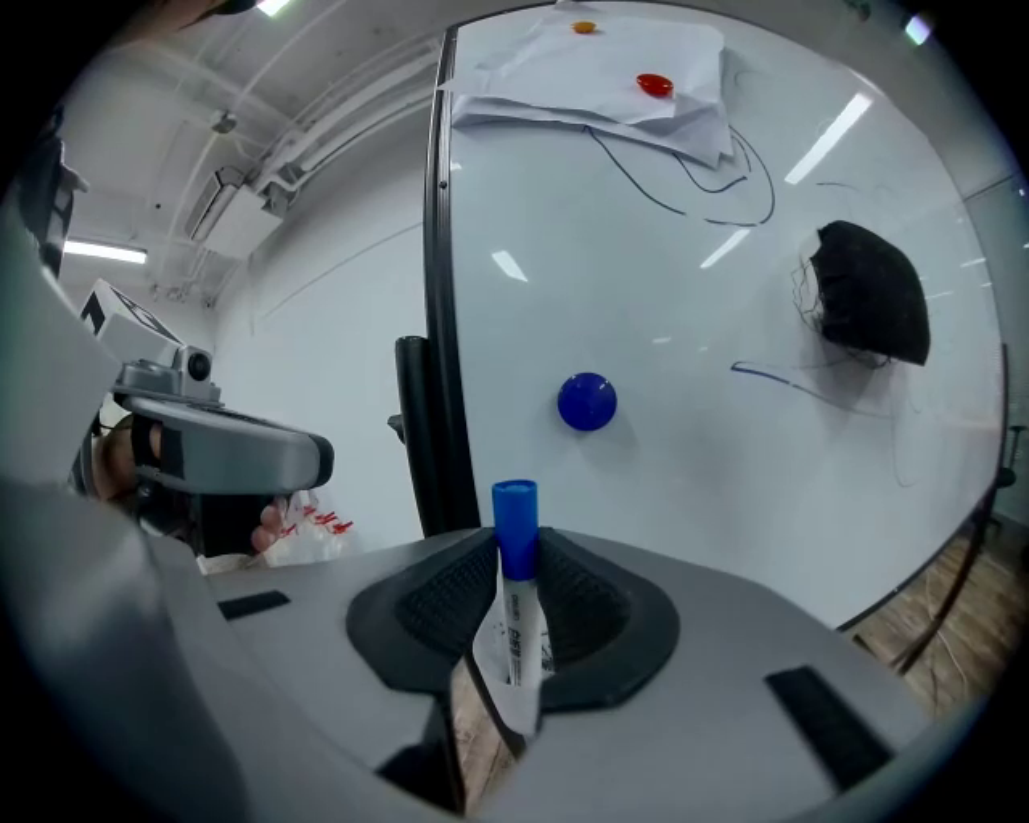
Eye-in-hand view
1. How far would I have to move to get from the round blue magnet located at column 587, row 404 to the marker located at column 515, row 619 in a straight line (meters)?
around 0.111 meters
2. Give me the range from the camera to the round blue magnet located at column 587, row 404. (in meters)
around 0.117 meters
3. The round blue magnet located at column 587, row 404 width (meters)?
around 0.030 meters
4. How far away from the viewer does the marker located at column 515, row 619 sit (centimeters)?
around 9.3 centimeters
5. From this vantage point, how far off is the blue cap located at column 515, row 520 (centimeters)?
around 9.8 centimeters
